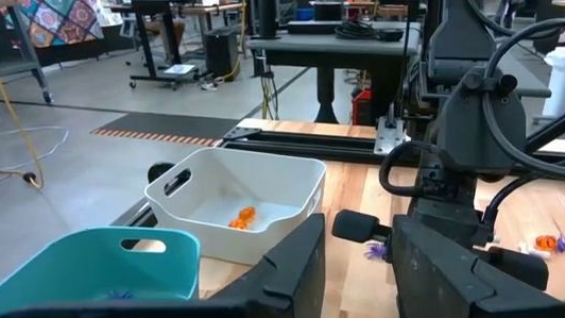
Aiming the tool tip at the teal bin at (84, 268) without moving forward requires 25.4cm left and 15.3cm down.
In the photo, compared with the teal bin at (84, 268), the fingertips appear higher.
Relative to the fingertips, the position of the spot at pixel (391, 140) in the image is higher.
